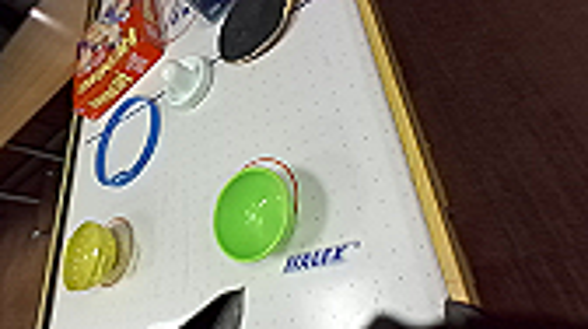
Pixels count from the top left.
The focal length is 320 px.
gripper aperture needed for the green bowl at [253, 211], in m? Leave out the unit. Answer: 0.108
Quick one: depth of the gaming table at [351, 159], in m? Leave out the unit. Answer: 0.365
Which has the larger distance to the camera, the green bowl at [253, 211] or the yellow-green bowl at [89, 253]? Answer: yellow-green bowl
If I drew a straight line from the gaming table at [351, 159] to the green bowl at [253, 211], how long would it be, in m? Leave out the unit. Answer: 0.144
